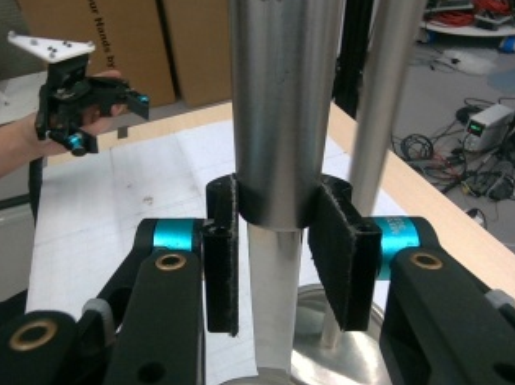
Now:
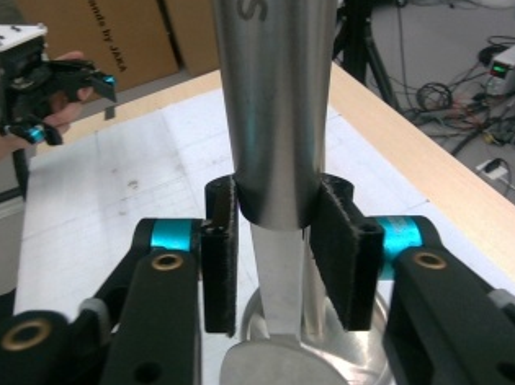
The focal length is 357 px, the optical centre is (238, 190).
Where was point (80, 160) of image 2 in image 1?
[95, 174]
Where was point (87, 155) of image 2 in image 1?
[102, 170]
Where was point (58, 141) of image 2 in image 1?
[93, 149]
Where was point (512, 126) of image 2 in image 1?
[487, 180]
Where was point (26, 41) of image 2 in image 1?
[76, 56]
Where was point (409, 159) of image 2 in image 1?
[408, 196]
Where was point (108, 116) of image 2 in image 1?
[121, 135]
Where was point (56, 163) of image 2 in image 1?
[70, 175]
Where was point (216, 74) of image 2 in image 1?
[227, 106]
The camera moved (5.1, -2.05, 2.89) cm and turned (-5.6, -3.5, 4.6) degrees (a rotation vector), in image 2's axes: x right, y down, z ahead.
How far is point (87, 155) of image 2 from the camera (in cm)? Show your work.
Same point in image 1: (102, 170)
Lens distortion: small
With the camera's turn undone = (102, 170) rotated by (5.6, 3.5, -4.6) degrees = (123, 146)
Disparity in x = 123 - 87 = 36 px
Pixels from centre = 123 - 238 = -115 px
Depth = (focal length * move right - pixels from centre * move ahead) / disparity = (357 * 5.1 - (-115) * 2.89) / 36 = (1820.7 - (-332.35)) / 36 = 2153.05 / 36 = 59.8 cm
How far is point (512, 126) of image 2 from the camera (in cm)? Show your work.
Same point in image 1: (487, 180)
Lens distortion: small
With the camera's turn undone = (487, 180) rotated by (5.6, 3.5, -4.6) degrees = (521, 122)
Disparity in x = 521 - 512 = 9 px, too small to triangulate
Depth ≈ 132.3 cm
